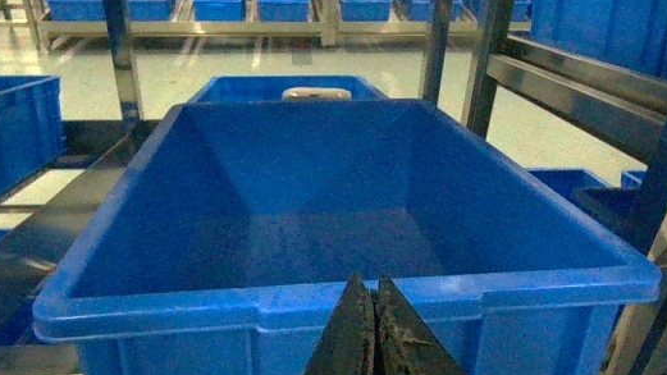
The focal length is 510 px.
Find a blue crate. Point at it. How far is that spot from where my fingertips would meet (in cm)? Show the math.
Where the fingertips would meet: at (367, 287), depth ≈ 10.1 cm
Blue crate: at (193, 303), depth ≈ 25.6 cm
Ahead = object depth - fingertip depth = 25.6 - 10.1 = 15.5 cm
Right of the fingertips ≈ -7.4 cm
Down from the fingertips ≈ 4.4 cm
Total distance = √(ahead² + right² + down²) = √(15.5² + (-7.4)² + 4.4²) = 17.7 cm
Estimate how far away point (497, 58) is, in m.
1.045
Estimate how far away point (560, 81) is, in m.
0.820
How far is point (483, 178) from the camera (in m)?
0.500
